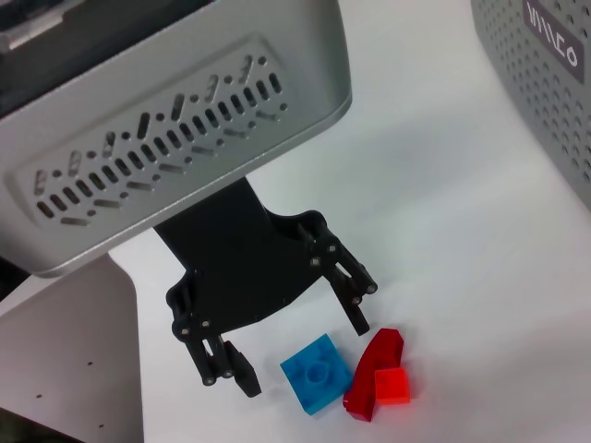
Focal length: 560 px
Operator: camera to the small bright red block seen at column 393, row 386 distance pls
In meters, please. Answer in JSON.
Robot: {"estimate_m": 0.286}
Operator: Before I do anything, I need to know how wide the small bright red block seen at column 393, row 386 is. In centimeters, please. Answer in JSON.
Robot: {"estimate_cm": 1.7}
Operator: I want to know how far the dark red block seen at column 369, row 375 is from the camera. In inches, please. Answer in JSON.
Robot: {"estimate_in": 11.4}
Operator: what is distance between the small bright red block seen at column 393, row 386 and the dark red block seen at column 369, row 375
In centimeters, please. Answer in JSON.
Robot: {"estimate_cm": 1.3}
